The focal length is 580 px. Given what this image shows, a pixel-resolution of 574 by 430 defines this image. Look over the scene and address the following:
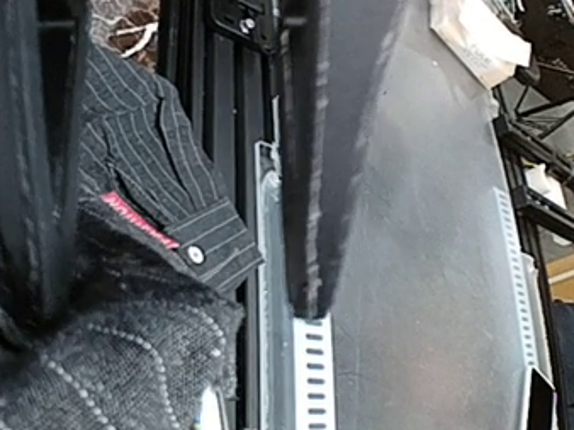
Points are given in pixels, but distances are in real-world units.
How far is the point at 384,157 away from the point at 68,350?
0.525 meters

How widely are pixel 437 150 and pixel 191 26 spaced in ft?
1.110

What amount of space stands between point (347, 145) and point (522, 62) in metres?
0.809

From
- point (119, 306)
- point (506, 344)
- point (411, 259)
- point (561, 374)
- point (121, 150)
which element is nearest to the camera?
point (119, 306)

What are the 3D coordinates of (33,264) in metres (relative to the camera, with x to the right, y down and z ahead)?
(-0.036, 0.008, 0.077)

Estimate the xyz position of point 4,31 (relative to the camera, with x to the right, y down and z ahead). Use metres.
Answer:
(-0.037, -0.024, 0.069)

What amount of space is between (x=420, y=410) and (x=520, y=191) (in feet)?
1.327

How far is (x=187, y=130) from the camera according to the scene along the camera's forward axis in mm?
398

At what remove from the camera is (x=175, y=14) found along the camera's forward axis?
44.0 cm

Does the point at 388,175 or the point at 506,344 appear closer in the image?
the point at 388,175

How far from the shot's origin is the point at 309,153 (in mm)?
81

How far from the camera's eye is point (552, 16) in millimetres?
3228

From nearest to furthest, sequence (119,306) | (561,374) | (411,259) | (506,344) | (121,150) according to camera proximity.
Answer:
(119,306) < (121,150) < (411,259) < (506,344) < (561,374)

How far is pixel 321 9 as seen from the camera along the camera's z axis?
75 mm

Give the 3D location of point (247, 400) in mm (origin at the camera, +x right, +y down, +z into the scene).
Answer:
(-23, 121, 368)

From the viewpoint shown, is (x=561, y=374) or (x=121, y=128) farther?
(x=561, y=374)

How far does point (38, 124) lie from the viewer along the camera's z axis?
76 mm

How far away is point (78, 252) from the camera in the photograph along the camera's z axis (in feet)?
0.289

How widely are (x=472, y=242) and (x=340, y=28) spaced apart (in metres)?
0.609

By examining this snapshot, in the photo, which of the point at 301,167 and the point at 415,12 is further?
the point at 415,12

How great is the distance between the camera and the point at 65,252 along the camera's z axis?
0.084m

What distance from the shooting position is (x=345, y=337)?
17.69 inches

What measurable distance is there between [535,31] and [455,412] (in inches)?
134.06
